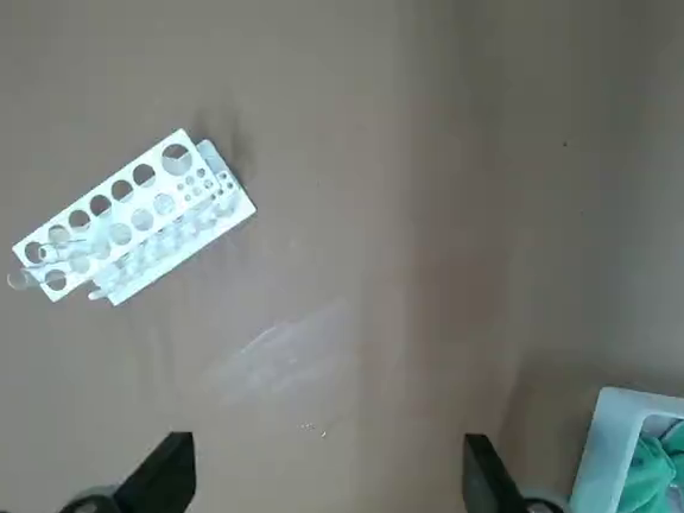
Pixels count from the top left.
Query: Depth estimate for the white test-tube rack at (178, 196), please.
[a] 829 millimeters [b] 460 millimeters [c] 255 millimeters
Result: [b] 460 millimeters
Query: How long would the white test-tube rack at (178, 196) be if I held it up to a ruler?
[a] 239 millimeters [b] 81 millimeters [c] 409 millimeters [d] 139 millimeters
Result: [a] 239 millimeters
